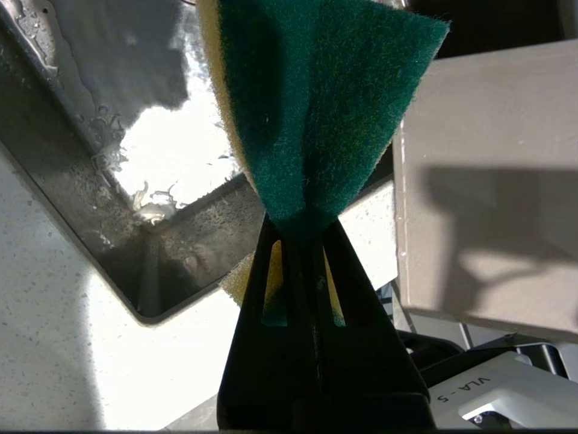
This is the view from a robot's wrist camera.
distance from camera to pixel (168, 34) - 19.1 inches
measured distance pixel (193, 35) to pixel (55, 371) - 16.3 inches
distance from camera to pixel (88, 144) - 18.7 inches
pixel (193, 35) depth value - 19.7 inches
